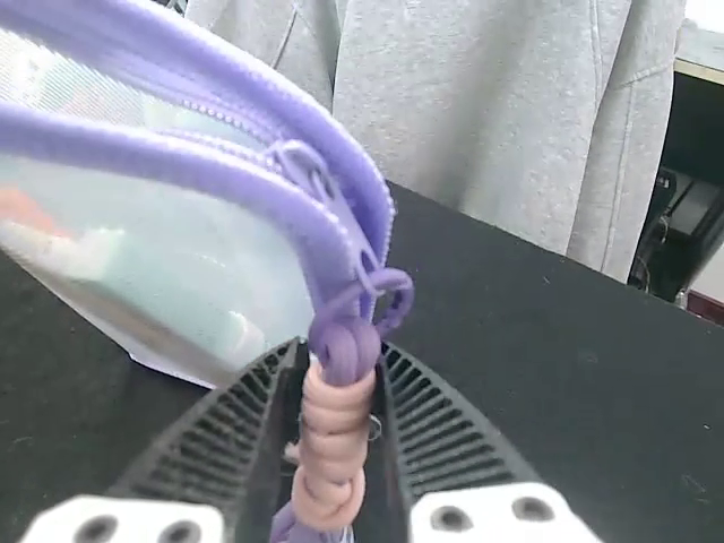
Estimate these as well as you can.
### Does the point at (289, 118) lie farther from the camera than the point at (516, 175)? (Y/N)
N

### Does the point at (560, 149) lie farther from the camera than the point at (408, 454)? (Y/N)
Y

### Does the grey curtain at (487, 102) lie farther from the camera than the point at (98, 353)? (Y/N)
Y

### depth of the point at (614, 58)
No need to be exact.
The range from the camera to the point at (614, 58) is 46 cm.

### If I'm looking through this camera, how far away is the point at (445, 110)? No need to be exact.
In camera coordinates, the point at (445, 110) has a depth of 50 cm.

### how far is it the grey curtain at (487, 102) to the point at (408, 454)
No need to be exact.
The distance separating the grey curtain at (487, 102) and the point at (408, 454) is roughly 46 cm.

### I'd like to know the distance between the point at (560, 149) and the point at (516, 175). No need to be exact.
A string stretched from the point at (560, 149) to the point at (516, 175) would measure 5 cm.

